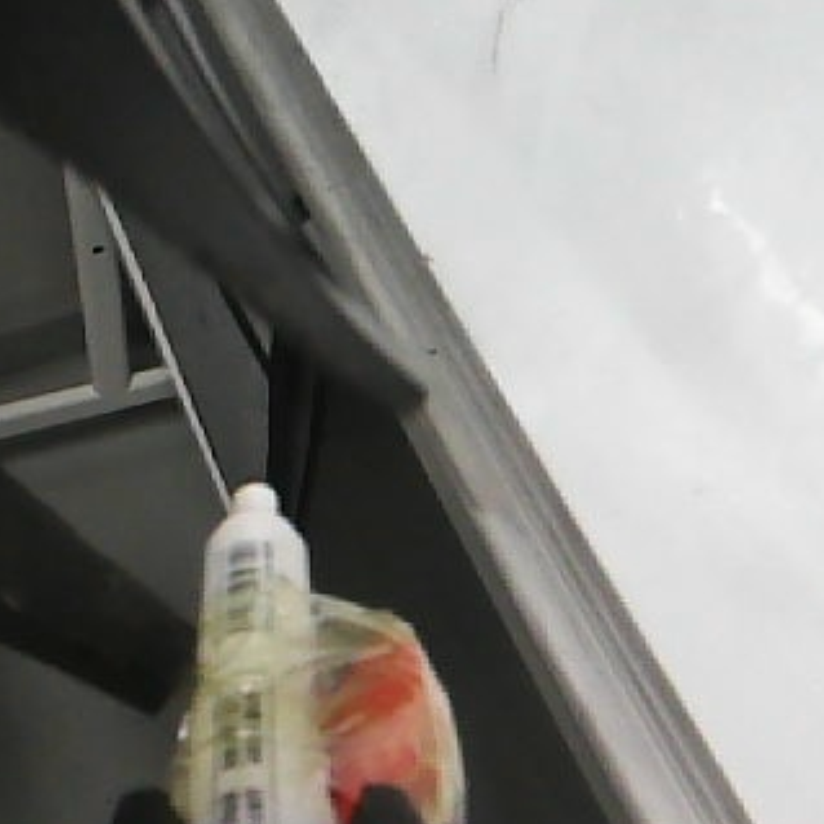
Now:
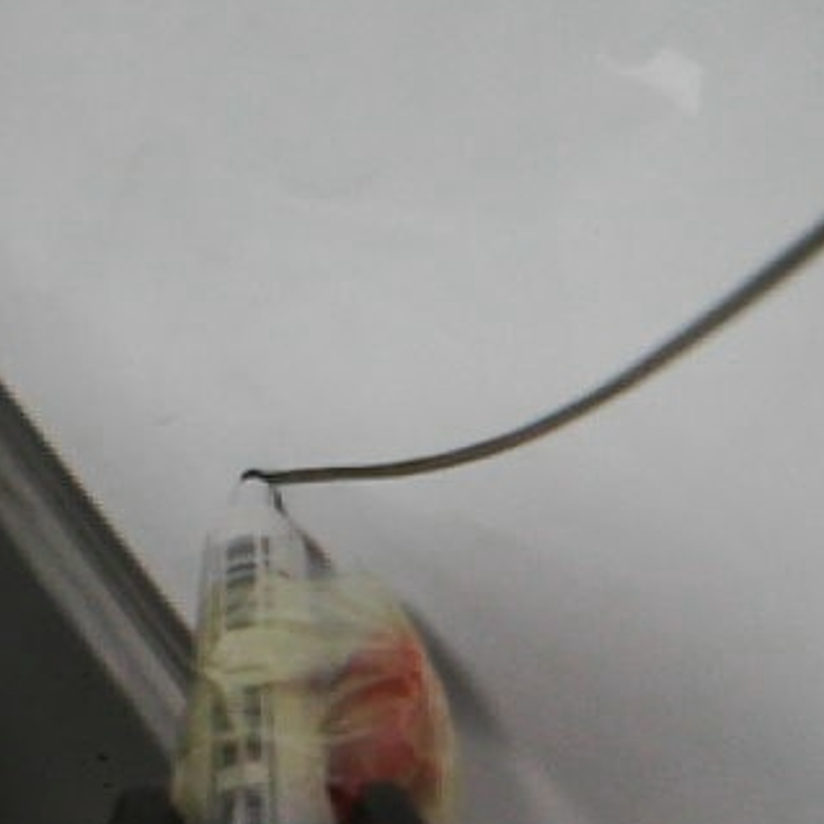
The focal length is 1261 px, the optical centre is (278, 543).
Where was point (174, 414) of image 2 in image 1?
[711, 489]
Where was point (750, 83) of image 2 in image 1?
out of view
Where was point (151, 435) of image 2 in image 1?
[678, 500]
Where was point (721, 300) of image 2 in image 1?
out of view
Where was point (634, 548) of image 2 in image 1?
out of view
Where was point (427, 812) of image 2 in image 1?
on the gripper
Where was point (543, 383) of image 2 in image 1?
out of view
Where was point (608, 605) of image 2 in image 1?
out of view
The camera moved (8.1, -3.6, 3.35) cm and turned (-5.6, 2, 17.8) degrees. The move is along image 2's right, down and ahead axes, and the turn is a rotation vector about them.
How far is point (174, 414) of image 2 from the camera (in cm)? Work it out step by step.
Match in image 1: (711, 489)
Lens distortion: small
With the camera's turn undone = (711, 489) rotated by (5.6, -2, -17.8) degrees = (612, 244)
Parallax in x = 612 - 174 = 438 px
Pixels from centre = 612 - 278 = 334 px
Depth = (focal length × move right - pixels from centre × move ahead) / parallax = (1261 × 8.1 - 334 × 3.35) / 438 = (10214.1 - 1118.9) / 438 = 9095.2 / 438 = 20.8 cm
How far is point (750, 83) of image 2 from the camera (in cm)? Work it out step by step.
Match in image 1: out of view, so can't triangulate
Estimated depth ≈ 14.0 cm
